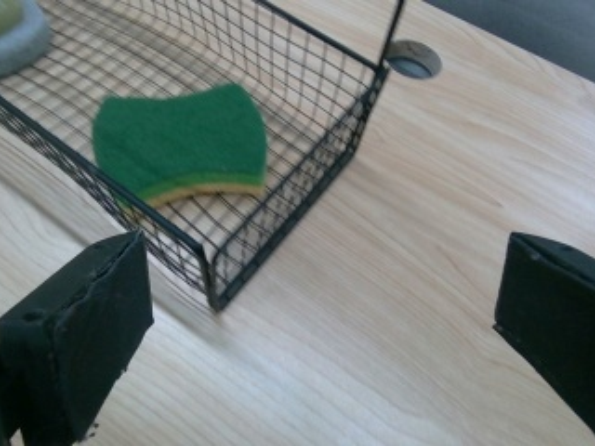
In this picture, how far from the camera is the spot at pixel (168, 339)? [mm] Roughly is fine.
Roughly 207 millimetres.

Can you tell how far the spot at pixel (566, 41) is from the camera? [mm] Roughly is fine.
Roughly 1445 millimetres.

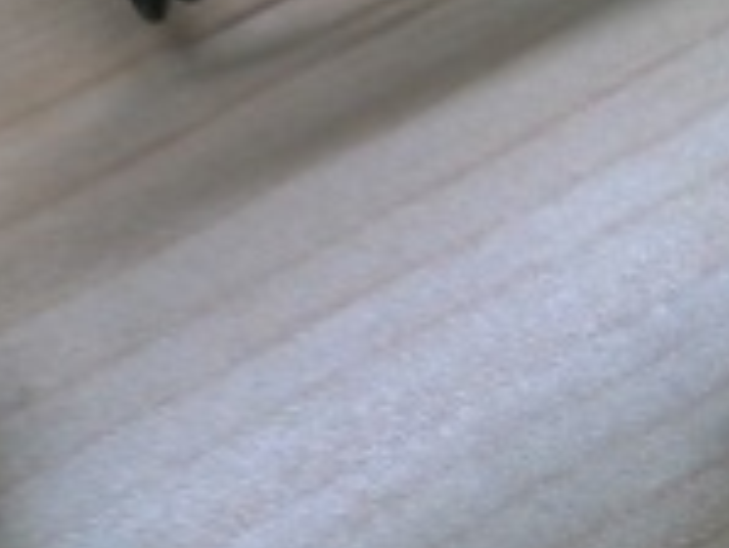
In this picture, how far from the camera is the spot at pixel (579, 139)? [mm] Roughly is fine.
Roughly 121 millimetres.

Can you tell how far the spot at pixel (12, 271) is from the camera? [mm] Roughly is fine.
Roughly 111 millimetres.

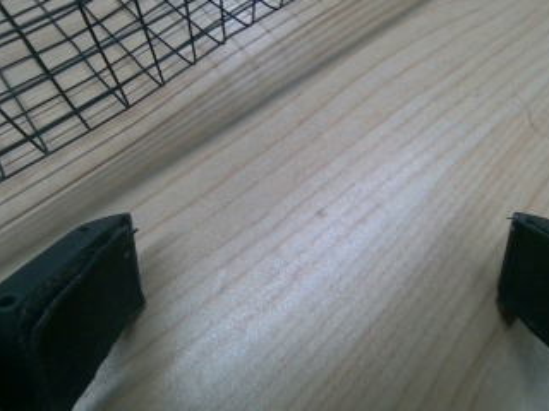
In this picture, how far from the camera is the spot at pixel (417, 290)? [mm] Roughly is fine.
Roughly 95 millimetres.

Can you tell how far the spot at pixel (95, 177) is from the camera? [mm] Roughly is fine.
Roughly 113 millimetres.

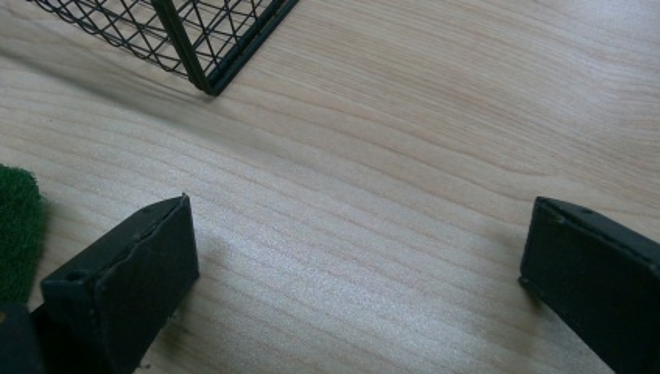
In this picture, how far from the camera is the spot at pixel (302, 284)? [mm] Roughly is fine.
Roughly 95 millimetres.

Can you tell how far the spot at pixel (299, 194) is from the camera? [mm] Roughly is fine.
Roughly 107 millimetres.

